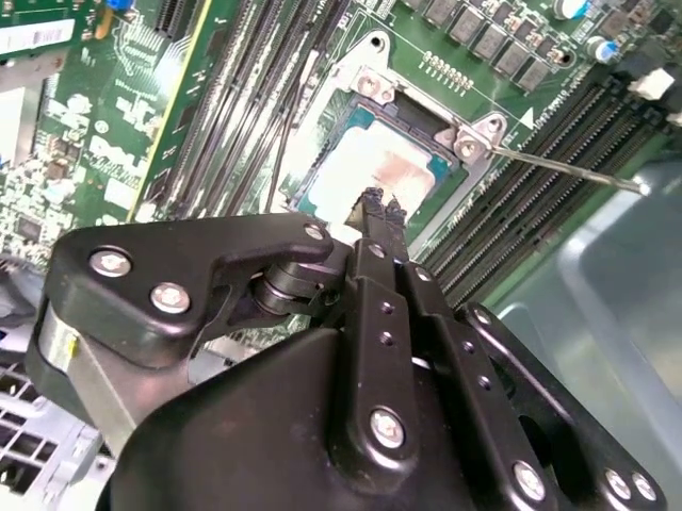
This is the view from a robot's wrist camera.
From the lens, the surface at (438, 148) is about 17cm away.
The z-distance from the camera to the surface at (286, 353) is 8cm.
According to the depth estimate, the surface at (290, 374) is 7cm from the camera.
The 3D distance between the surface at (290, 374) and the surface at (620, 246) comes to 16cm.
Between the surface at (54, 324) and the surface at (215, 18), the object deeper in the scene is the surface at (215, 18).
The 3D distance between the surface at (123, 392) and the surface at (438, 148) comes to 14cm.
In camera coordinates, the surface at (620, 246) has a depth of 17cm.
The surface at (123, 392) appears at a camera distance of 6cm.
